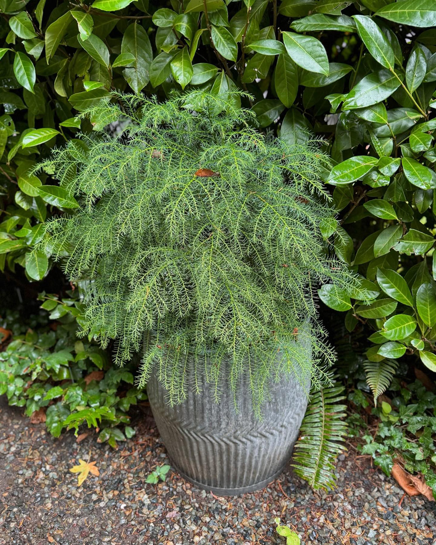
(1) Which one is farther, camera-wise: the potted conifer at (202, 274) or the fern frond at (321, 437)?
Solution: the fern frond
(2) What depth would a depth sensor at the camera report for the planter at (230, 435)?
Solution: 5.1 ft
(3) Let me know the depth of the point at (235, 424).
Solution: 5.0 ft
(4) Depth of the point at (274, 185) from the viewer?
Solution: 4.5 ft
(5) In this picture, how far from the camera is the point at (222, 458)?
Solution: 5.2 ft
